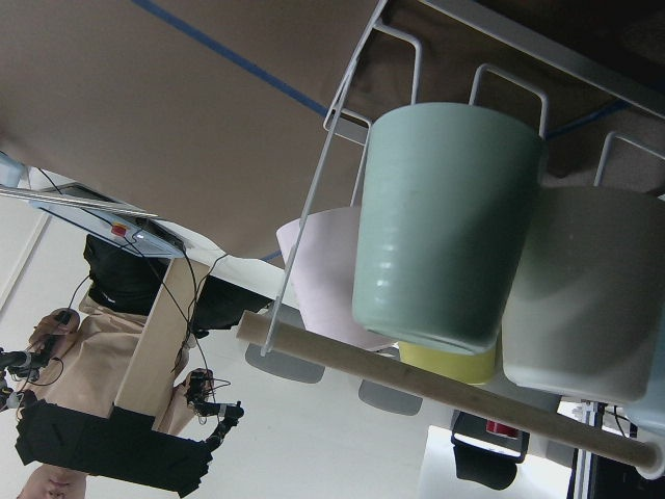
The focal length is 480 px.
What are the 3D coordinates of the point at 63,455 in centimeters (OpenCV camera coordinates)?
(-61.1, 46.2, 109.3)

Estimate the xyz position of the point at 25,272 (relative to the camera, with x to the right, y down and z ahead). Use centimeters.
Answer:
(-149.5, 10.0, 234.3)

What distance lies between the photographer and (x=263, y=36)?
0.961 feet

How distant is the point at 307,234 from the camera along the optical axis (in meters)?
0.285

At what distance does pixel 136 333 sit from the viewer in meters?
1.612

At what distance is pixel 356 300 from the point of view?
191 millimetres

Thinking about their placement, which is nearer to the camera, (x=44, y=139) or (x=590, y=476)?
(x=44, y=139)

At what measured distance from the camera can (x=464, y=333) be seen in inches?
6.72

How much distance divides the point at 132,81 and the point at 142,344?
39.05 inches

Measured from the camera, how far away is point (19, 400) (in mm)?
1124

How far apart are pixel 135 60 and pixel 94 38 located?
30mm

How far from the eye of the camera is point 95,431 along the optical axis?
1134 mm

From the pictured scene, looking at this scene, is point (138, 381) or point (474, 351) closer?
point (474, 351)

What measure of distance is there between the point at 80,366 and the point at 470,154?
165.4cm

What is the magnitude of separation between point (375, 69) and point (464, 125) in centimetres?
13.6

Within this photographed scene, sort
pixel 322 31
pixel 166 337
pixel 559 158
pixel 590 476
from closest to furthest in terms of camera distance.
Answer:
pixel 322 31 → pixel 559 158 → pixel 590 476 → pixel 166 337

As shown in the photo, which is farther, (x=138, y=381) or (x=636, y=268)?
(x=138, y=381)

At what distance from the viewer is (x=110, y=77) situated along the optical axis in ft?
1.247

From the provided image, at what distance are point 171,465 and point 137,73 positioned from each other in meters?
1.089

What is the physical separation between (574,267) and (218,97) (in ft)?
0.910

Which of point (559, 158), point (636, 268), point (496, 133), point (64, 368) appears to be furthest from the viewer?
point (64, 368)

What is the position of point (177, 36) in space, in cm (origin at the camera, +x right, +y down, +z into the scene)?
(-10.2, -14.0, 31.5)

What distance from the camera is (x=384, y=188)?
0.186 m
